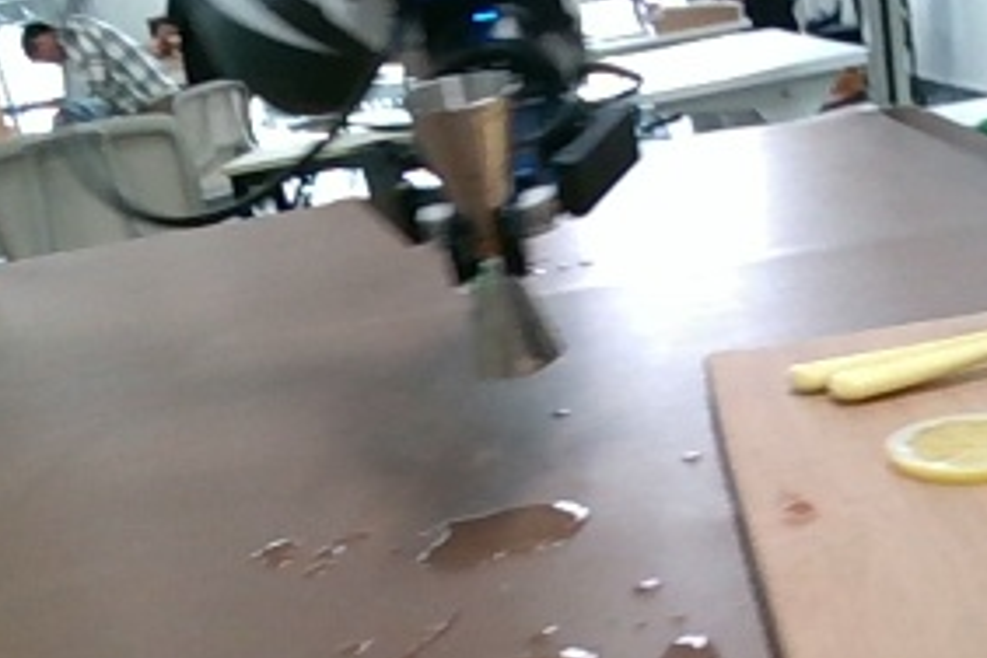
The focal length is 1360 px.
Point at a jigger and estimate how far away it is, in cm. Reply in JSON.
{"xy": [467, 141], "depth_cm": 42.9}
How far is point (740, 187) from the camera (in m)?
1.250
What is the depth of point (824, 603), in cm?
37.4
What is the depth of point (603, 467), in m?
0.574
